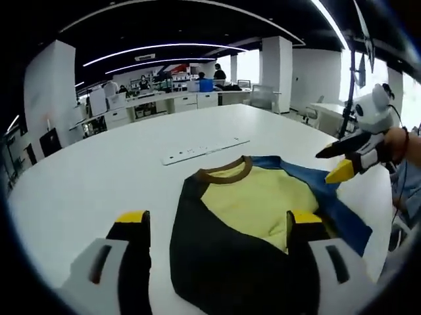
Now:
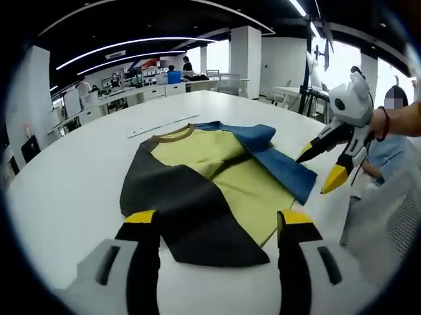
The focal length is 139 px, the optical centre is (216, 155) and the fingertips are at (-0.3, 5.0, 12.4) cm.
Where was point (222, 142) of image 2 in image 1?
[288, 191]
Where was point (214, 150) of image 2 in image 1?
[281, 202]
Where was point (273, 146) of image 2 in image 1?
[336, 194]
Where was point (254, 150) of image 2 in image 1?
[327, 207]
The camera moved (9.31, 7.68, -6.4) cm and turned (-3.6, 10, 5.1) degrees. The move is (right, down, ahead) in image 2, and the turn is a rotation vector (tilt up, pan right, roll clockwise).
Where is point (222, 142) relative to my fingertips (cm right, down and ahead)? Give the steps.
Match in image 1: (288, 191)
Lens distortion: too large to triangulate
Depth by eye ≈ 32.8 cm
Right of the camera ≈ 1.3 cm
Down from the camera ≈ -2.9 cm
From the fingertips = (right, down, depth) − fingertips = (1.3, -2.9, 32.8) − (-0.3, 5.0, 12.4) = (1.6, -7.9, 20.4) cm
Would closing now pinch that exact spot? no
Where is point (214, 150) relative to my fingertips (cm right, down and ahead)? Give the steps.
Match in image 1: (281, 202)
Lens distortion: too large to triangulate
Depth by eye ≈ 31.1 cm
Right of the camera ≈ -0.6 cm
Down from the camera ≈ -1.0 cm
From the fingertips = (right, down, depth) − fingertips = (-0.6, -1.0, 31.1) − (-0.3, 5.0, 12.4) = (-0.3, -6.0, 18.7) cm
Would closing now pinch that exact spot? no
